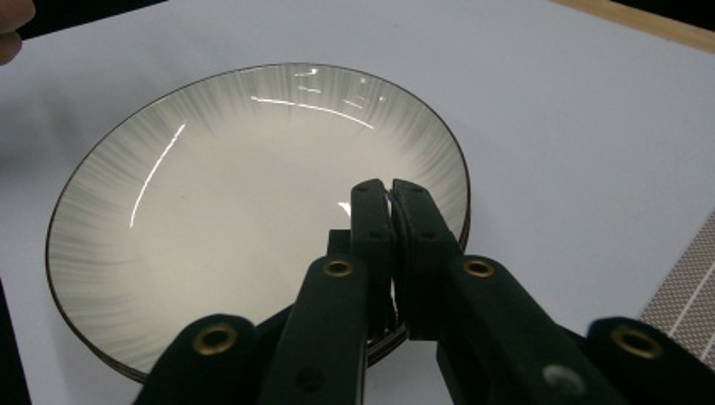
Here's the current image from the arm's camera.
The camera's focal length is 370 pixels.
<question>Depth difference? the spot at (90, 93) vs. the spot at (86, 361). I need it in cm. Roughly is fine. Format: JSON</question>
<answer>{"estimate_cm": 13}</answer>
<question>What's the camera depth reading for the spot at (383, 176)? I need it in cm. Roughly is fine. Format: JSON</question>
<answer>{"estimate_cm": 20}</answer>
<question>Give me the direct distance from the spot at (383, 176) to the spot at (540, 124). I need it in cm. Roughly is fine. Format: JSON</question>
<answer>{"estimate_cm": 13}</answer>
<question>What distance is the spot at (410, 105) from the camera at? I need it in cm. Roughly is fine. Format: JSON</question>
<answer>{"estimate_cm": 20}</answer>
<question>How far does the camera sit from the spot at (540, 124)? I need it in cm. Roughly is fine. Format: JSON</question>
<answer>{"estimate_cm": 25}</answer>
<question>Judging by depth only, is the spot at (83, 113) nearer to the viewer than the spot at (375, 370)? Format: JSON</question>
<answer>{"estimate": false}</answer>
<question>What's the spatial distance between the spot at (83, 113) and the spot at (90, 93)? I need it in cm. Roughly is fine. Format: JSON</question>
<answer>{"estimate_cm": 3}</answer>
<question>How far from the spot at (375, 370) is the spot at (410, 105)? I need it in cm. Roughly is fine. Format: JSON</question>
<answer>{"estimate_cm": 13}</answer>
